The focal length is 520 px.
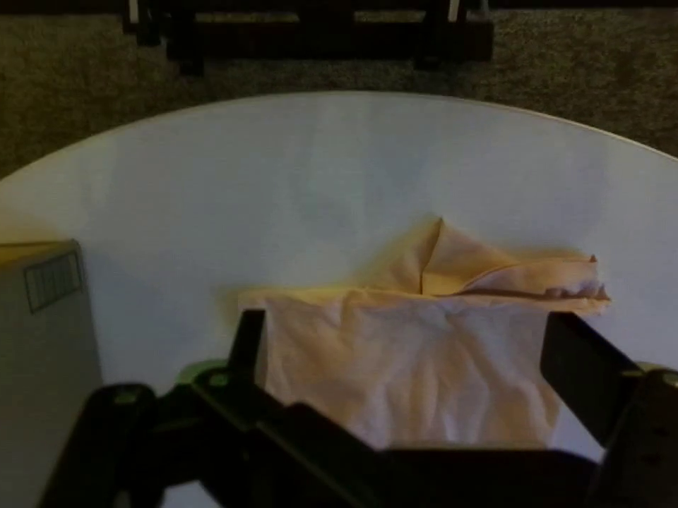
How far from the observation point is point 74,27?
46.85 inches

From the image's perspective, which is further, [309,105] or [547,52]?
[547,52]

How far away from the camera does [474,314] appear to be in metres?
0.466

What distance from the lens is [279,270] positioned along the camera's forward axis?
46.9cm

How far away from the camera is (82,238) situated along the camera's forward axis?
473 millimetres

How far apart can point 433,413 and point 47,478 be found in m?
0.347

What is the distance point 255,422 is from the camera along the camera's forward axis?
0.305 feet

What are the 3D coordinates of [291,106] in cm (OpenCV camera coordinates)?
(-4.0, -12.4, 43.3)

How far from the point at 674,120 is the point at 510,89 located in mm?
347

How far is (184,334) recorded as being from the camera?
1.612ft

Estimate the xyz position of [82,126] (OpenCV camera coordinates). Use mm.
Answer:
(-632, -314, 1241)

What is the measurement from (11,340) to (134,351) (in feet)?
0.408

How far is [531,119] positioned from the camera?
0.423 metres

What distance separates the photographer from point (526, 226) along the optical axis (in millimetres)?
445

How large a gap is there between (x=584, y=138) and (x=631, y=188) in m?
0.057

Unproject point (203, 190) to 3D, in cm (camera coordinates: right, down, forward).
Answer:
(-12.1, -5.7, 45.5)

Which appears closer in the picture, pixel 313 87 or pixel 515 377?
pixel 515 377

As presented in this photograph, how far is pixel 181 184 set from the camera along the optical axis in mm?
454

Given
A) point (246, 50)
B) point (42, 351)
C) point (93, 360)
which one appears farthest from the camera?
point (246, 50)

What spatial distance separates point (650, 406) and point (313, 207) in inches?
14.38

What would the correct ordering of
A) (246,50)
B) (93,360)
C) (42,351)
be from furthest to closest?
(246,50), (93,360), (42,351)

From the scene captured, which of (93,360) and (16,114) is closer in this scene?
(93,360)

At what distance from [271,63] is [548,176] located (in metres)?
0.898
